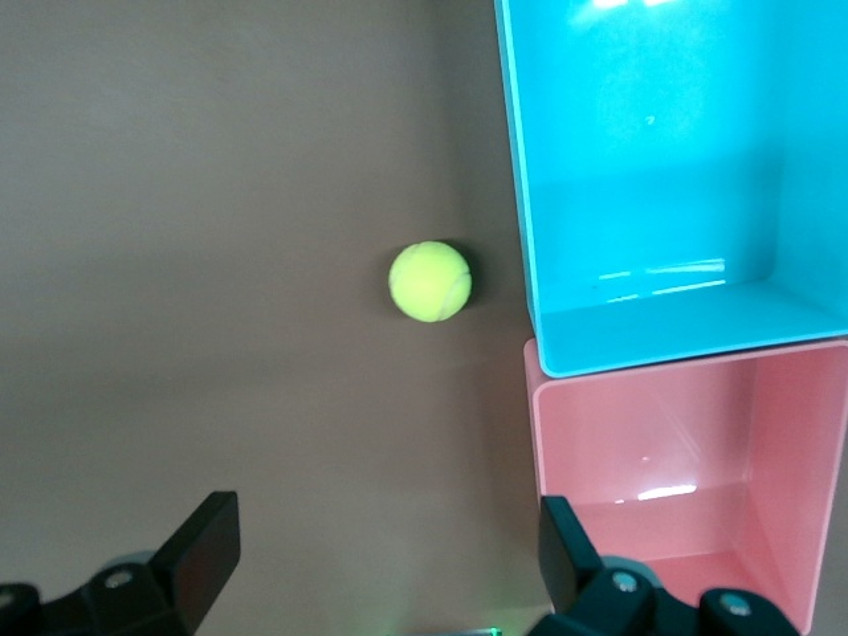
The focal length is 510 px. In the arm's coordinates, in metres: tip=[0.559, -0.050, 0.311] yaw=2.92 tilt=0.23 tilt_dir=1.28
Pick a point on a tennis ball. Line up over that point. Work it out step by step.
Tennis ball: at (428, 274)
Where the gripper would land: (415, 281)
Offset right in the picture ≈ 0.011 m
Offset up in the picture ≈ 0.006 m
Picture right, in the arm's axes = (cos(yaw), sin(yaw)) = (cos(2.92), sin(2.92)) = (-0.976, 0.220)
Picture up, in the arm's axes = (-sin(yaw), cos(yaw)) = (-0.220, -0.976)
Move = offset right * picture right + offset up * picture up = 0.011 * (-0.976, 0.220) + 0.006 * (-0.220, -0.976) = (-0.012, -0.003) m
Goal = tip + move = (0.559, -0.050) + (-0.012, -0.003) = (0.547, -0.053) m
Length of the move = sqrt((-0.012)^2 + (-0.003)^2) = 0.012 m
Lined up to begin with (within 0.02 m)? 0.012 < 0.02, so yes
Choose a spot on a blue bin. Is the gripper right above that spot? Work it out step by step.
Blue bin: at (679, 126)
Where the gripper would land: (415, 281)
Offset right in the picture ≈ 0.215 m
Offset up in the picture ≈ 0.116 m
Picture right, in the arm's axes = (cos(yaw), sin(yaw)) = (cos(2.92), sin(2.92)) = (-0.976, 0.220)
Picture up, in the arm's axes = (-sin(yaw), cos(yaw)) = (-0.220, -0.976)
Move = offset right * picture right + offset up * picture up = 0.215 * (-0.976, 0.220) + 0.116 * (-0.220, -0.976) = (-0.235, -0.066) m
Goal = tip + move = (0.559, -0.050) + (-0.235, -0.066) = (0.324, -0.116) m
Length of the move = sqrt((-0.235)^2 + (-0.066)^2) = 0.244 m
Lined up (within 0.02 m)? 0.244 >= 0.02, so no
